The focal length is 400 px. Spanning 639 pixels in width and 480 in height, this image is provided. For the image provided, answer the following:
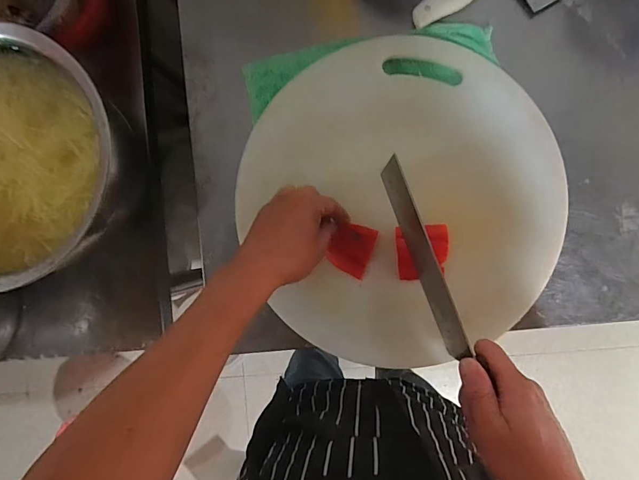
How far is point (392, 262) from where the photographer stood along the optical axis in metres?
0.457

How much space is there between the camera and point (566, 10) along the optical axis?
43.9 cm

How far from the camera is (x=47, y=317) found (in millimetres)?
634

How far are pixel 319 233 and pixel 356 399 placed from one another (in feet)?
0.805

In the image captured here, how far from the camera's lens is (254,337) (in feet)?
1.631

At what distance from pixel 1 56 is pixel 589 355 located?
5.079 feet

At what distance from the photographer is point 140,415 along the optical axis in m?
0.294

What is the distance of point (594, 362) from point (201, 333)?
1.362 m

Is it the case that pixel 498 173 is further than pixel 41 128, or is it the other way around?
pixel 41 128

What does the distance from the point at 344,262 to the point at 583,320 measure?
28.2 cm

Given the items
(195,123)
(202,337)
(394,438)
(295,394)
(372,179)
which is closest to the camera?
(202,337)

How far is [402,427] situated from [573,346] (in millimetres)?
1079

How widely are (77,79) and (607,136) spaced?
1.942 feet

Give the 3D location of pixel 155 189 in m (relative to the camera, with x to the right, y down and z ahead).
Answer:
(-0.249, -0.078, 0.635)

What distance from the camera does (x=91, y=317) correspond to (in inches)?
26.15

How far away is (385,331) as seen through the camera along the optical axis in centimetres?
45.0

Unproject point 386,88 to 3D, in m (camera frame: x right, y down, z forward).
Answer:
(0.079, -0.175, 0.458)

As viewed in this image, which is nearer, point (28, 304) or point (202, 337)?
point (202, 337)

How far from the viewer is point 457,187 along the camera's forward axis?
0.440 m

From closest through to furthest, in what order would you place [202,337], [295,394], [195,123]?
[202,337], [195,123], [295,394]

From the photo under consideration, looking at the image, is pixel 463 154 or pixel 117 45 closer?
pixel 463 154

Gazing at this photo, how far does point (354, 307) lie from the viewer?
0.453 metres

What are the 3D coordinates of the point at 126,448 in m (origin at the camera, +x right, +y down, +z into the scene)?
(-0.128, 0.139, 0.279)
